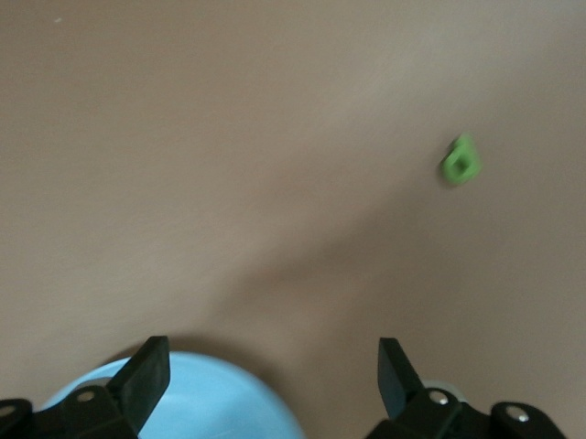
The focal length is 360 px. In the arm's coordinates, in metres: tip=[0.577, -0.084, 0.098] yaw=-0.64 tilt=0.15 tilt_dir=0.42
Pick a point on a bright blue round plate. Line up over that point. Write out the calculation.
Bright blue round plate: at (212, 400)
Spot straight below the gripper: (272, 310)
Offset right in the image: about -0.045 m
Offset up in the image: about -0.063 m
Image right, in the arm's axes = (cos(yaw), sin(yaw)) = (cos(-0.64), sin(-0.64)) = (0.802, -0.597)
Image up, in the arm's axes = (-sin(yaw), cos(yaw)) = (0.597, 0.802)
Move = offset right * image right + offset up * image up = -0.045 * (0.802, -0.597) + (-0.063) * (0.597, 0.802) = (-0.074, -0.024) m
Goal = tip + move = (0.577, -0.084) + (-0.074, -0.024) = (0.503, -0.108) m
Length of the move = sqrt((-0.074)^2 + (-0.024)^2) = 0.078 m
Lined up to begin with (within 0.02 m)? 0.078 >= 0.02, so no
